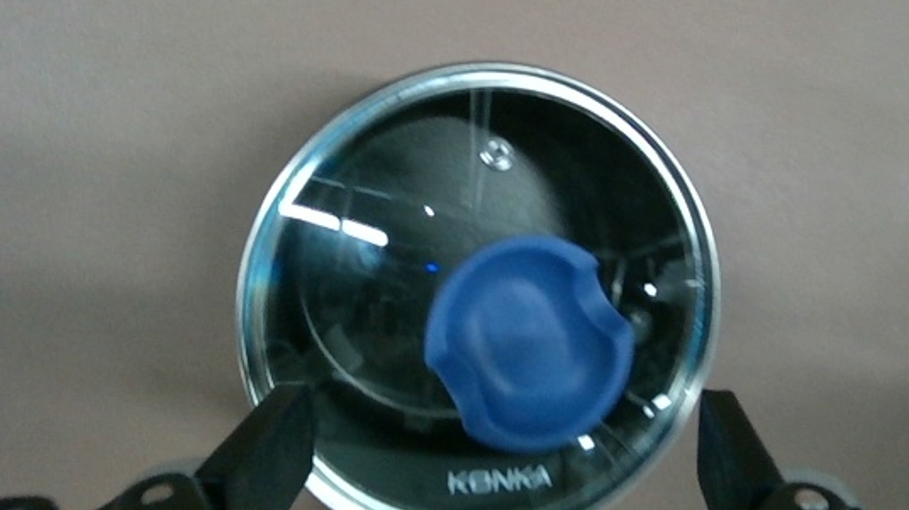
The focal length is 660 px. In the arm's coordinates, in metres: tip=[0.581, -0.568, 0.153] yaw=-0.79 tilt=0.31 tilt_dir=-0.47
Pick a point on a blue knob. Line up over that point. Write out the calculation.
Blue knob: at (529, 348)
Going straight down, the gripper lands at: (488, 397)
Offset right in the picture ≈ 0.013 m
Offset up in the picture ≈ 0.012 m
Picture right, in the arm's axes = (cos(yaw), sin(yaw)) = (cos(-0.79), sin(-0.79)) = (0.704, -0.710)
Picture up, in the arm's axes = (-sin(yaw), cos(yaw)) = (0.710, 0.704)
Move = offset right × picture right + offset up × picture up = 0.013 × (0.704, -0.710) + 0.012 × (0.710, 0.704) = (0.018, -0.001) m
New position = tip + move = (0.581, -0.568) + (0.018, -0.001) = (0.599, -0.569) m
Length of the move = √(0.018² + (-0.001)²) = 0.018 m
Lined up before moving (within 0.02 m)? 0.018 < 0.02, so yes
